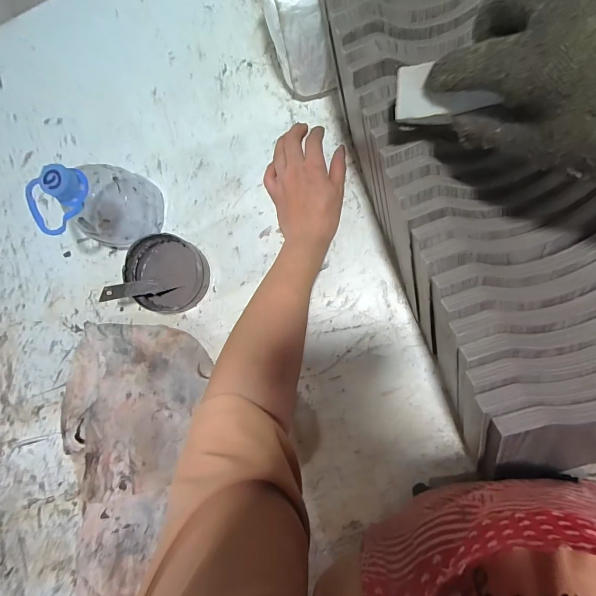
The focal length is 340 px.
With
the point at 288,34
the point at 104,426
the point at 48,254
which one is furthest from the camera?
the point at 48,254

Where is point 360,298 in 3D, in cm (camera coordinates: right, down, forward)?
(7.4, 0.0, 39.9)

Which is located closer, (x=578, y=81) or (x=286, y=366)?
(x=578, y=81)

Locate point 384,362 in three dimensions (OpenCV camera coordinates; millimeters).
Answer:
(99, 74, 390)

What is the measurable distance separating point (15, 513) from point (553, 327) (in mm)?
671

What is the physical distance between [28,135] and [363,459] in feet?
2.066

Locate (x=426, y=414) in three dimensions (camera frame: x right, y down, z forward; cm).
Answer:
(14.3, 12.9, 37.6)

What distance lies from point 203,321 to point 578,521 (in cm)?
37.9

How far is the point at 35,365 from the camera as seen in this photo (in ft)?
1.524

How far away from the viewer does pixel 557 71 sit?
0.170m

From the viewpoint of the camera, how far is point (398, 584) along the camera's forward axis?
183mm

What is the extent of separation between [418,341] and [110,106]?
0.519m

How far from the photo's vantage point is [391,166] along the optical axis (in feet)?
0.930

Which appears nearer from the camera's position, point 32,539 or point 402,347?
point 402,347

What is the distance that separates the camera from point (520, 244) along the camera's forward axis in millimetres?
280

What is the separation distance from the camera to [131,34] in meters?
0.482

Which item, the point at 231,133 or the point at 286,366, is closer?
the point at 286,366

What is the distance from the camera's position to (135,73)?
475 mm

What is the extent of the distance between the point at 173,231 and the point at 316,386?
0.886 feet

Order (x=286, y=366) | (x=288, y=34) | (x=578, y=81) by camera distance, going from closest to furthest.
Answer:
(x=578, y=81) < (x=286, y=366) < (x=288, y=34)

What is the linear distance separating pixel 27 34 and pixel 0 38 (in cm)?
4.7

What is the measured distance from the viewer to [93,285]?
0.463 metres

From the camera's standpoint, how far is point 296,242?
35.8 cm
